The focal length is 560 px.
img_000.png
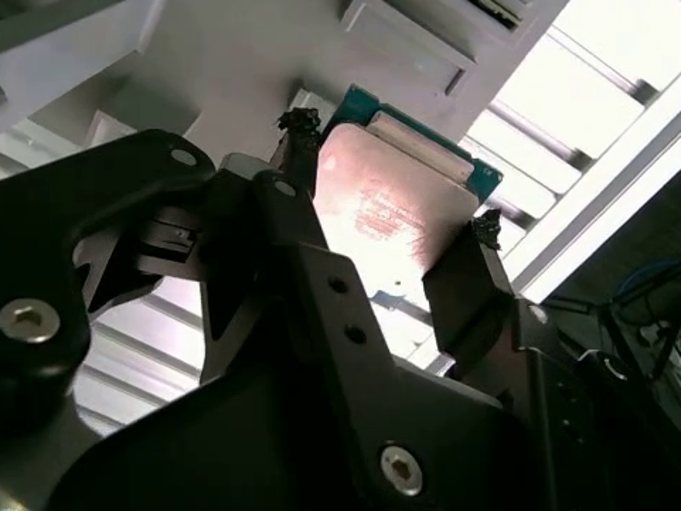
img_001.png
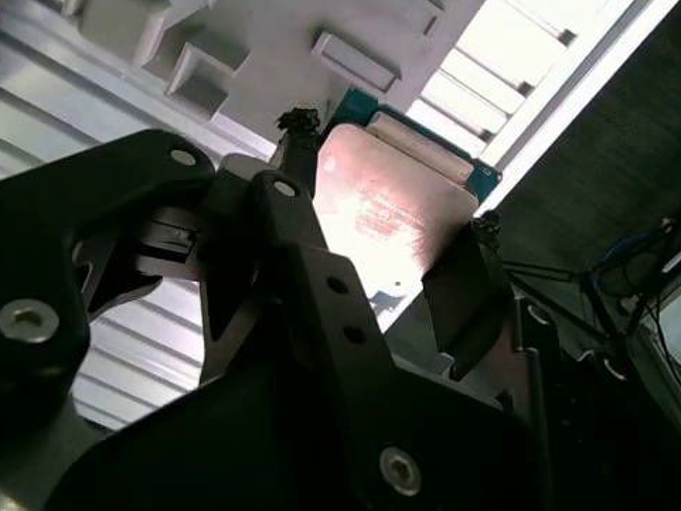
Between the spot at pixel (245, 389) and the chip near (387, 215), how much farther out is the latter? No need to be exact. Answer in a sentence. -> Taking the spot at pixel (245, 389) as the reference, the chip near (387, 215) is farther away by 7 cm.
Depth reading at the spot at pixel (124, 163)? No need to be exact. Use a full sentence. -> The distance between the camera and the spot at pixel (124, 163) comes out to 10 cm.
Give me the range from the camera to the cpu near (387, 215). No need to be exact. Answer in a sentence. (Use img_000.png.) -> By my estimate, the cpu near (387, 215) is 14 cm from the camera.
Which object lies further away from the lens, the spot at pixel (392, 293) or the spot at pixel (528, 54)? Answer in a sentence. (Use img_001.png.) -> Measured from the camera, the farther of the spot at pixel (392, 293) and the spot at pixel (528, 54) is the spot at pixel (528, 54).
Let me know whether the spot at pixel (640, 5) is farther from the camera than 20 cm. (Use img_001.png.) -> yes
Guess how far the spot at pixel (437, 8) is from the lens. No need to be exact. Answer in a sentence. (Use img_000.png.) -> By my estimate, the spot at pixel (437, 8) is 23 cm from the camera.
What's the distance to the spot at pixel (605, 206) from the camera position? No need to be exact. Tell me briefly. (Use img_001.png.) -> The depth of the spot at pixel (605, 206) is 135 cm.
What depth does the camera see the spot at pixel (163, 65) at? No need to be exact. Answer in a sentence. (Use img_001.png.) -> The spot at pixel (163, 65) has a depth from the camera of 37 cm.
